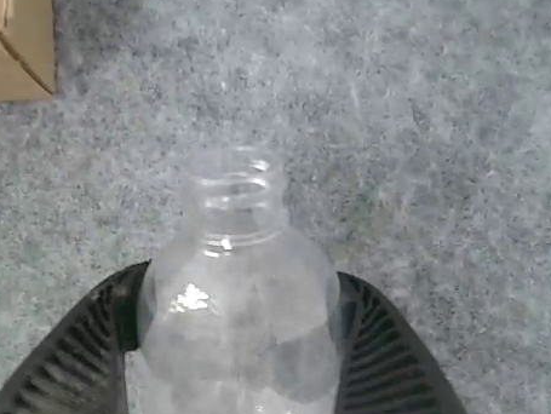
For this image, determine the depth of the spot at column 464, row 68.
The camera is 8.2 in from the spot at column 464, row 68.

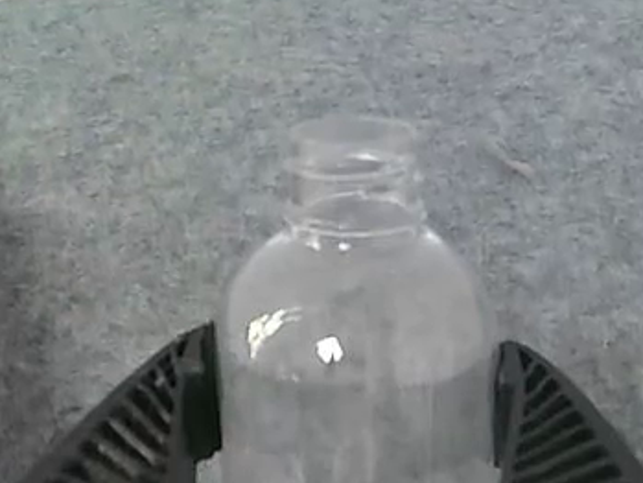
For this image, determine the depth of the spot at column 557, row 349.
The camera is 11.0 in from the spot at column 557, row 349.

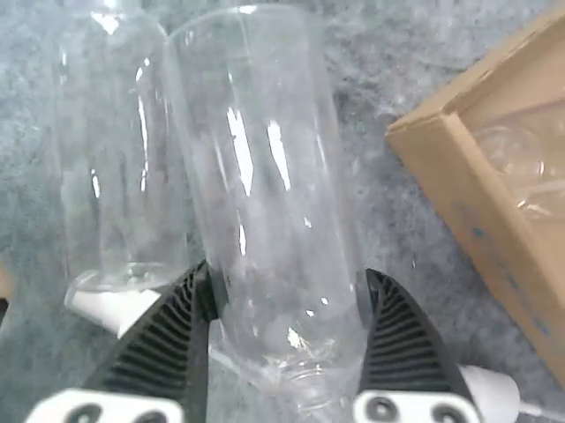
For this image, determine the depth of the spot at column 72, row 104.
The camera is 6.5 in from the spot at column 72, row 104.

